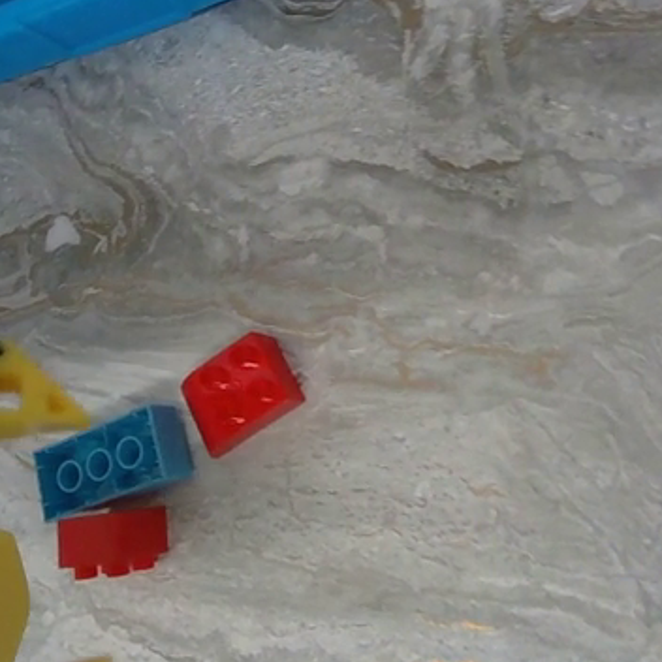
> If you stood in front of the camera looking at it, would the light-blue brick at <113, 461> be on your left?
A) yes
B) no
B
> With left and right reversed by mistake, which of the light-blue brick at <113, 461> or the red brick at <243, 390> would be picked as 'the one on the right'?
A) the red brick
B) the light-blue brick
B
